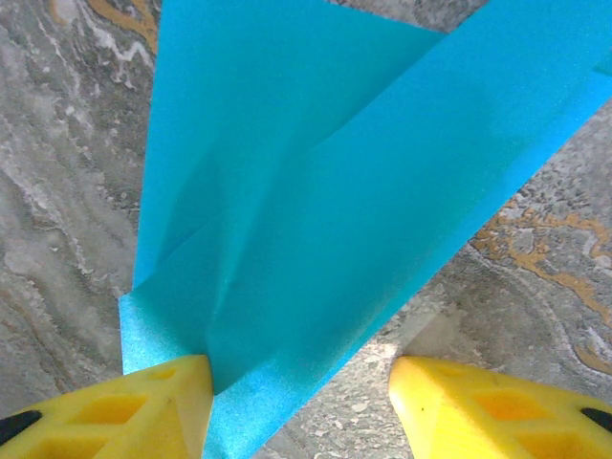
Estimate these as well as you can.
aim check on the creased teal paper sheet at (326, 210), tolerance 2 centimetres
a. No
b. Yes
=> a. No
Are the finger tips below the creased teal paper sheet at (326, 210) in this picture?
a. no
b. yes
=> b. yes
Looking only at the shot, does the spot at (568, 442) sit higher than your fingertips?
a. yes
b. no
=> b. no
